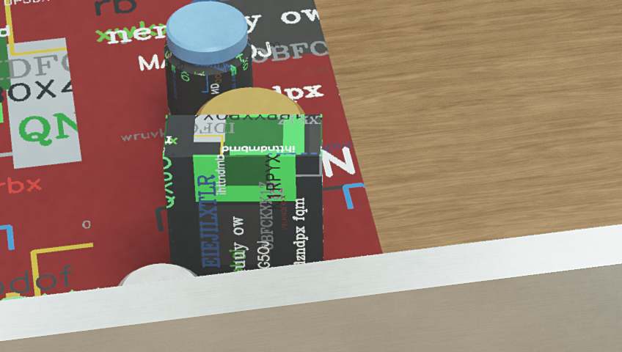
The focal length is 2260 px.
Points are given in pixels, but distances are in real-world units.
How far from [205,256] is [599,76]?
66.81 inches

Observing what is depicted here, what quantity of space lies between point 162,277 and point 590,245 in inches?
20.93

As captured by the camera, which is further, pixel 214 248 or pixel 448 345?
pixel 214 248

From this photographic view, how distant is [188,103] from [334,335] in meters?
0.74

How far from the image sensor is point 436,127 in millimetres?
2960

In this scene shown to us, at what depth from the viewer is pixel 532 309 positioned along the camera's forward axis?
2.709ft

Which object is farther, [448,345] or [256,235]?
[256,235]

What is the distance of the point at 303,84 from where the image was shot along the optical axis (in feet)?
5.45

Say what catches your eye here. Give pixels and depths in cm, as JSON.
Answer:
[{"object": "box", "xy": [243, 191], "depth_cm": 137.3}]

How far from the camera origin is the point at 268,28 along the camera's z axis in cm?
171.1

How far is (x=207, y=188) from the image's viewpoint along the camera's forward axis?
4.500ft

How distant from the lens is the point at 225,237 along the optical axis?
1.40 metres

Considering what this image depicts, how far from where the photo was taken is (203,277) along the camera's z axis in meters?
0.81

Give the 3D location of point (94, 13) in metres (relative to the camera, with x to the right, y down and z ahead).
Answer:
(-0.166, -0.124, 1.727)

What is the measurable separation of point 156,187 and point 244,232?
19.7cm

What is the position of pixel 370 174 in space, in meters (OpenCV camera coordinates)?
(0.077, -0.001, 2.893)

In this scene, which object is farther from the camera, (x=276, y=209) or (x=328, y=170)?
(x=328, y=170)

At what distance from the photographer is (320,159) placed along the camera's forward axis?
135.5 cm
